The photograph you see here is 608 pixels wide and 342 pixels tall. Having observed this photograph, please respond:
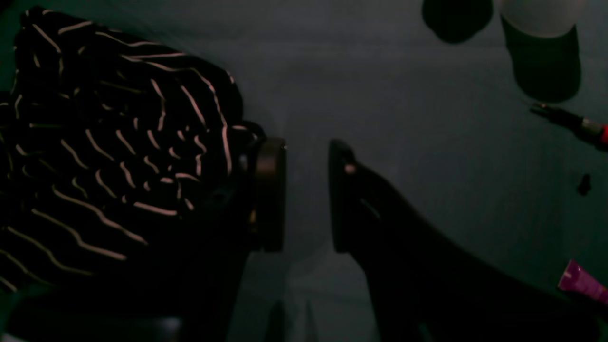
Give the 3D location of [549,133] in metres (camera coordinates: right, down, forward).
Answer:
(0.216, -0.034, 0.227)

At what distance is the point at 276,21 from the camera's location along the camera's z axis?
28.3 centimetres

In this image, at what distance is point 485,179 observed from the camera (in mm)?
225

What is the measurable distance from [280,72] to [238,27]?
76 mm

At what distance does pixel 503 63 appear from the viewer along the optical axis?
244 mm

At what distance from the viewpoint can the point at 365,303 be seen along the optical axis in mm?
216

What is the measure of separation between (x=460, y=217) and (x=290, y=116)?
7.01 inches

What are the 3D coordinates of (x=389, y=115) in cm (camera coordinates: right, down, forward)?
(8.0, -5.3, 24.7)

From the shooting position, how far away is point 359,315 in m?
0.215

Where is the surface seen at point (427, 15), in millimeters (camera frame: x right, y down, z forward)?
(125, -159, 265)

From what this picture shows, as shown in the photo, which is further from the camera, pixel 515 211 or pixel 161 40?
pixel 161 40

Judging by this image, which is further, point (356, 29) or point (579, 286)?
point (356, 29)

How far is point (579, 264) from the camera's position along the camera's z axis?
0.203 metres

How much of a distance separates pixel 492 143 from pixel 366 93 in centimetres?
12.1

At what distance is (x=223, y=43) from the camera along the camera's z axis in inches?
11.21

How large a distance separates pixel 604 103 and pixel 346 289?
0.924ft

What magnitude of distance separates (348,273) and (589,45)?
1.012ft

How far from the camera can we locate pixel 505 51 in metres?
0.247

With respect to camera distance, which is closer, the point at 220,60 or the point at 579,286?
the point at 579,286

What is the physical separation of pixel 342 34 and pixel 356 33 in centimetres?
1.4

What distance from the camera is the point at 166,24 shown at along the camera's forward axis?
29.9cm
